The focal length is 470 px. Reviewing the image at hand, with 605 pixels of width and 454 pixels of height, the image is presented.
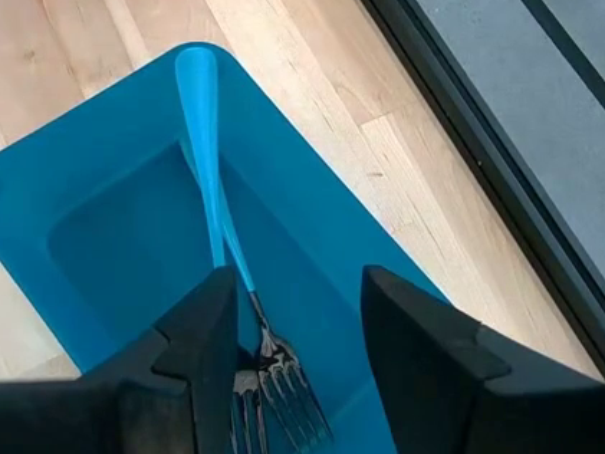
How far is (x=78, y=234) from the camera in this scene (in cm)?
23.1

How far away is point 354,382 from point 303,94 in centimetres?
17.0

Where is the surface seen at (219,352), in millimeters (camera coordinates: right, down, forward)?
(-14, 21, 77)

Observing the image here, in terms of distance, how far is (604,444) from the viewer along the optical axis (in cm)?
4.5

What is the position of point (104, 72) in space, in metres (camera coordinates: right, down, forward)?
(-0.116, -0.091, 0.260)

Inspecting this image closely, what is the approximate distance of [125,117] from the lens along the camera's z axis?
0.703 ft

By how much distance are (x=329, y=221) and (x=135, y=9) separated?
0.606ft

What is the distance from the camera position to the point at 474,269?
0.927ft

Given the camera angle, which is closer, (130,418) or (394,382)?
(130,418)

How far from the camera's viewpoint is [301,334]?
0.801 ft

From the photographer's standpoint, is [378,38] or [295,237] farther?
[378,38]

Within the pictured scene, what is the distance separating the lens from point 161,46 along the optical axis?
275mm

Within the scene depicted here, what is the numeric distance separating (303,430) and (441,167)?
0.174m

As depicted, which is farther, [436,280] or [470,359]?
[436,280]

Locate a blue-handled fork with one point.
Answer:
(216, 220)

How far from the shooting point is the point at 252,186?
260 millimetres

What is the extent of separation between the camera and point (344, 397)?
0.240 meters

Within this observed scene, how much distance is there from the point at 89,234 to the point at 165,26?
0.457 ft
